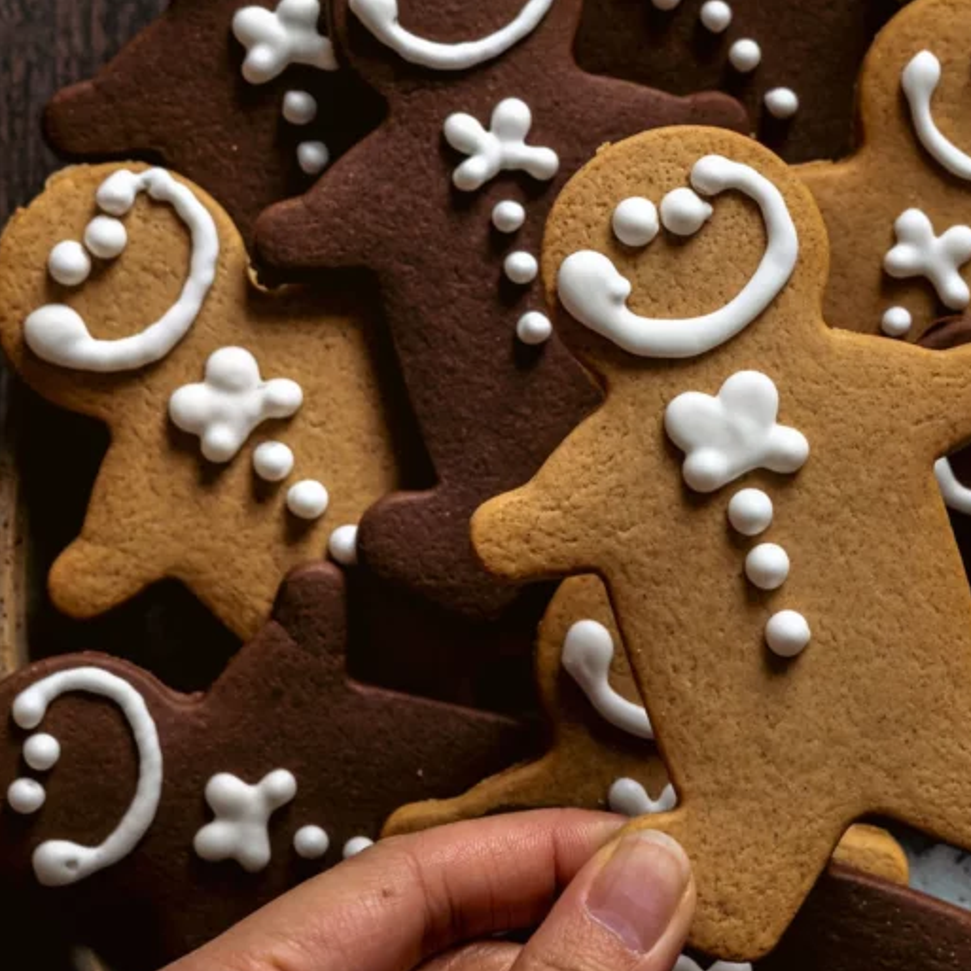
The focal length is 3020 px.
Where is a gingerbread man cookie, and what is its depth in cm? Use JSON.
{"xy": [780, 536], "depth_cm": 40.5}
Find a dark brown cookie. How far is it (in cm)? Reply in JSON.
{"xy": [464, 197], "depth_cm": 43.9}
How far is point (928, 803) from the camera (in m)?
0.41
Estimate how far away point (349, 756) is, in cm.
43.7
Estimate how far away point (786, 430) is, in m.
0.40
